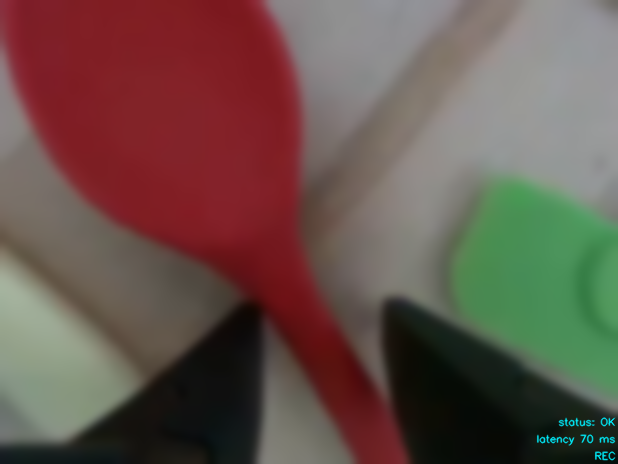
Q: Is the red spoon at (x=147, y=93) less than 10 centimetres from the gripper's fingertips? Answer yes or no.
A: yes
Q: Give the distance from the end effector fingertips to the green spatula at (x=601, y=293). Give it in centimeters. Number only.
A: 5.7
